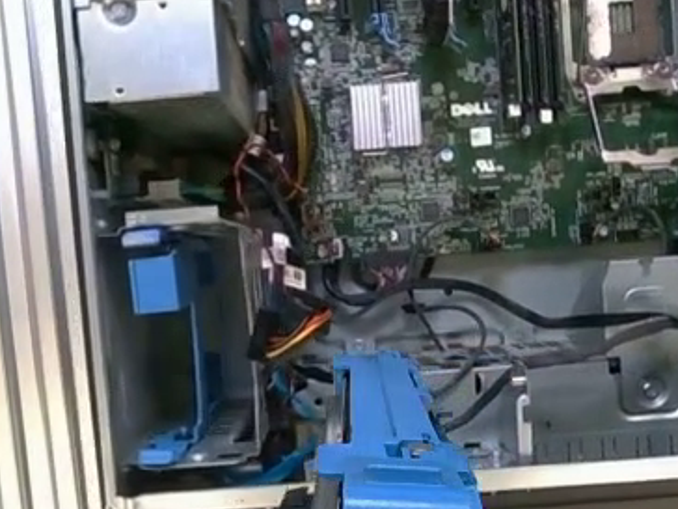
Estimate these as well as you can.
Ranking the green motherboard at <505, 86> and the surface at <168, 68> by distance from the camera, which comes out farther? The green motherboard at <505, 86>.
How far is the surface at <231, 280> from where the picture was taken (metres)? 0.381 meters.
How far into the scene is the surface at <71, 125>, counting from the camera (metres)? 0.341 meters.
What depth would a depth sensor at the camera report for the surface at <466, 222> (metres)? 0.488 meters.
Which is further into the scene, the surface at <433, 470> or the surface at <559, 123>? The surface at <559, 123>.
